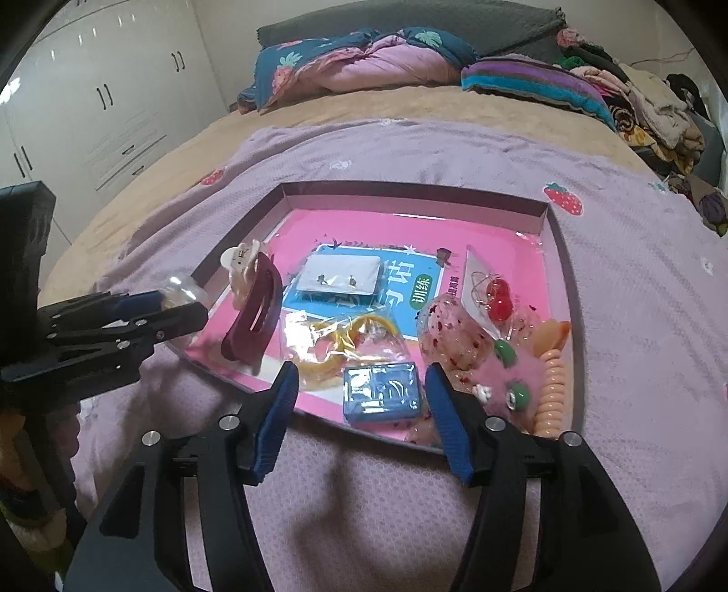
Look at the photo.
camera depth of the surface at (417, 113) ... 0.56 metres.
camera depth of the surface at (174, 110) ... 1.57 metres.
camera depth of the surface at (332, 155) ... 0.40 metres.
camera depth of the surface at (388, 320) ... 0.19 metres.
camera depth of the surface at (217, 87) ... 1.85 metres.
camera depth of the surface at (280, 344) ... 0.20 metres.
